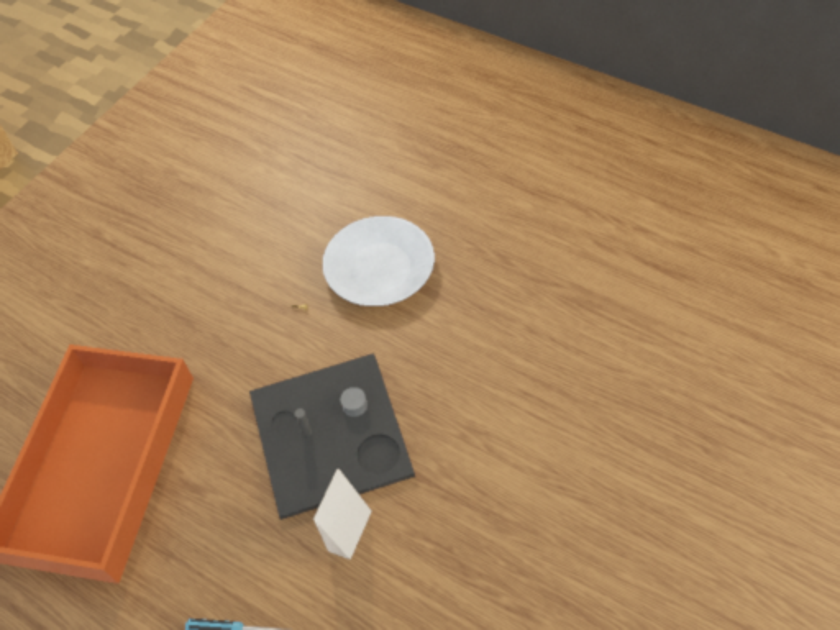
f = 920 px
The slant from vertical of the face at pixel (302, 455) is 90°.
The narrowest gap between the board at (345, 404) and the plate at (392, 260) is 6 centimetres.
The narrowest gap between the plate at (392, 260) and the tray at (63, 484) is 20 centimetres.
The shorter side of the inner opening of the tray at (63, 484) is 13 centimetres.
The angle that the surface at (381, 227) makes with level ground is 31°.
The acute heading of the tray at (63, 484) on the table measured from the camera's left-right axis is 80°.
